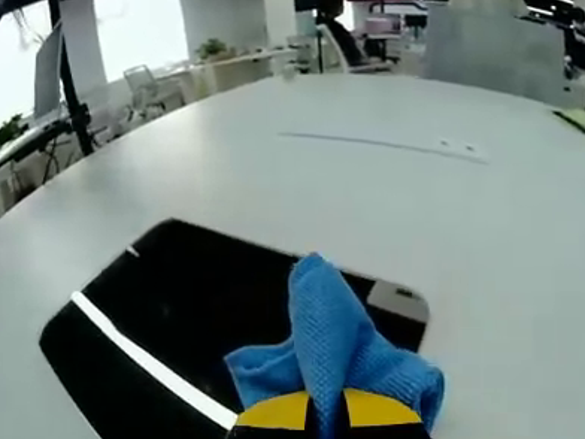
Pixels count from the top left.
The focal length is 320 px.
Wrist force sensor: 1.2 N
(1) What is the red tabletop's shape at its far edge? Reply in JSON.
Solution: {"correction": "the tabletop is white, not red", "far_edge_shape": "curved"}
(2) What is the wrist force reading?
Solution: 1.2 N
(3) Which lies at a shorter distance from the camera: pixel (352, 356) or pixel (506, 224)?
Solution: pixel (352, 356)
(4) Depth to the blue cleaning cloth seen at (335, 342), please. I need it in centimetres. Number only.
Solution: 11.3
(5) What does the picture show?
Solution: A gripper with yellow tips holds a blue cloth over a flat black object with a white stripe, on a pale table in an office.
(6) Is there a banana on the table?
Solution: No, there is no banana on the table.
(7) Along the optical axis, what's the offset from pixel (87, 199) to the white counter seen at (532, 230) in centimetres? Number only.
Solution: -17.5
